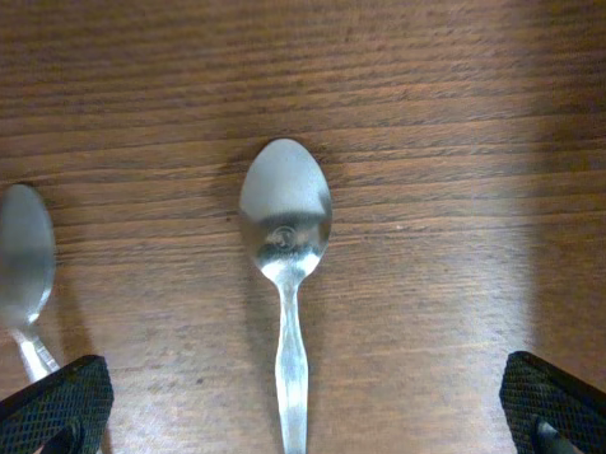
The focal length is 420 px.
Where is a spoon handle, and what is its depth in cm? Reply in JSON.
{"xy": [292, 363], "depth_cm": 14.5}
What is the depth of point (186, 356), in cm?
15.0
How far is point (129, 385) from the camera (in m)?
0.15
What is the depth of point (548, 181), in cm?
13.0
